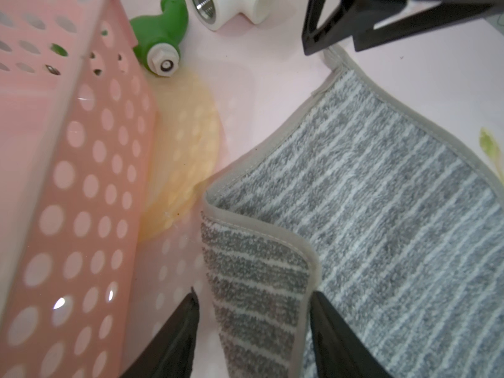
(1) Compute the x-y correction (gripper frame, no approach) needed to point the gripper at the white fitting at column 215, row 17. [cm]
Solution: Left: 3.1 cm, then up: 12.2 cm.
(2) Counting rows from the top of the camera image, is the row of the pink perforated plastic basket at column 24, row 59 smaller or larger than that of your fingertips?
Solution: Smaller.
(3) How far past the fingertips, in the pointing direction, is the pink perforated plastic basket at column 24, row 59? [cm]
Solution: 8.3 cm.
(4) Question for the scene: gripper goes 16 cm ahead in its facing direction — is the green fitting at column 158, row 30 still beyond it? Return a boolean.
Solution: False
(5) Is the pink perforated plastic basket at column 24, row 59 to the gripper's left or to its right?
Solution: Left.
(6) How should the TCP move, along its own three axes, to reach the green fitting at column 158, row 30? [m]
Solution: Left: 0.067 m, then up: 0.111 m, then forward: 0.113 m.
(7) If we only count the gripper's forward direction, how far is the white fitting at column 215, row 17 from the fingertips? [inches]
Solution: 5.5 in.
